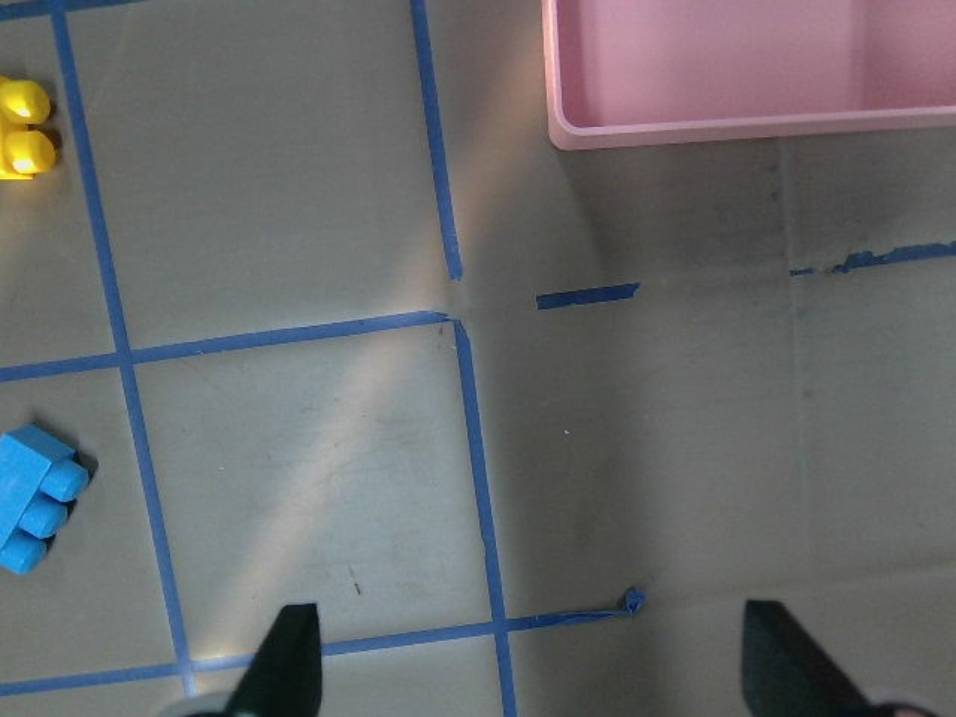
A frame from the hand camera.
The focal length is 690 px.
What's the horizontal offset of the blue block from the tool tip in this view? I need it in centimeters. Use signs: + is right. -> -31.8
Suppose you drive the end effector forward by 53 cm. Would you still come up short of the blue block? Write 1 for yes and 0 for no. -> 0
